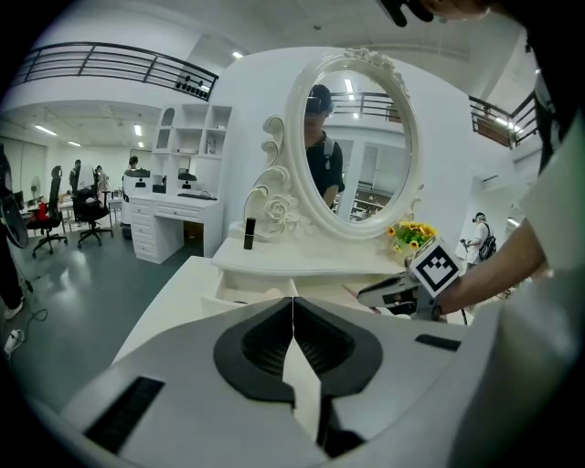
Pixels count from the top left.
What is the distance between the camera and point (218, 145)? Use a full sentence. Point (218, 145) is at a depth of 56.6 inches.
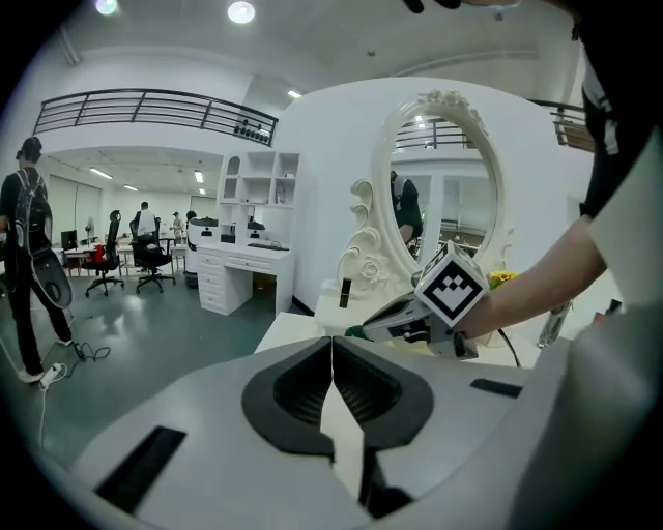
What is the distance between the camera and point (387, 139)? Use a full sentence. Point (387, 139) is at a depth of 13.5 inches.
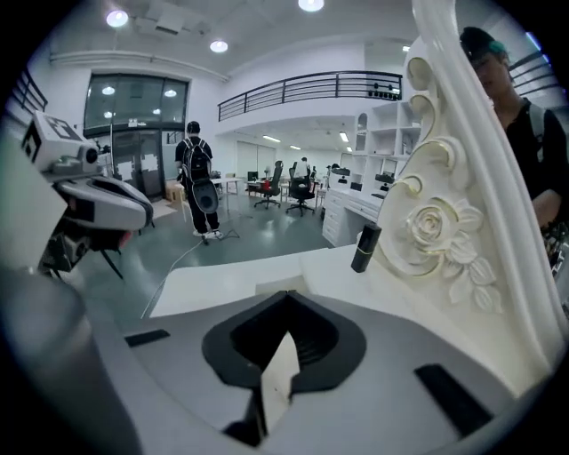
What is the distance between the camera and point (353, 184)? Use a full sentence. Point (353, 184) is at a depth of 71.7 inches.
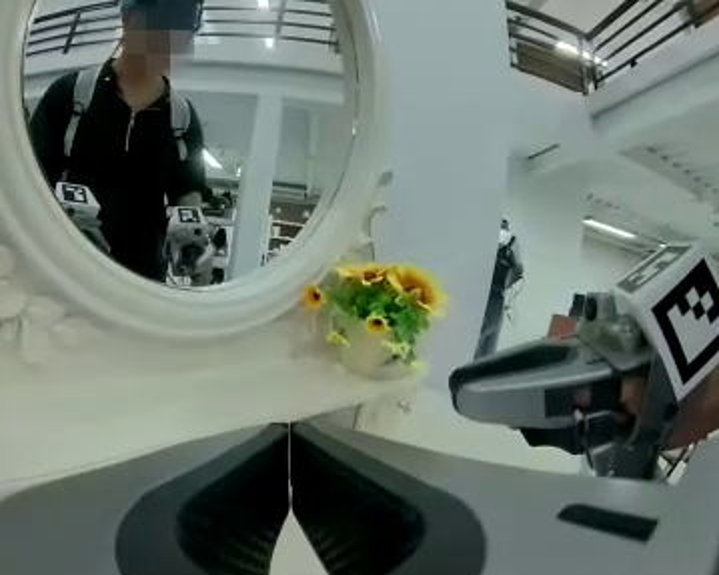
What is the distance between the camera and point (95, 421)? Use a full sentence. Point (95, 421) is at a depth of 7.0 inches.
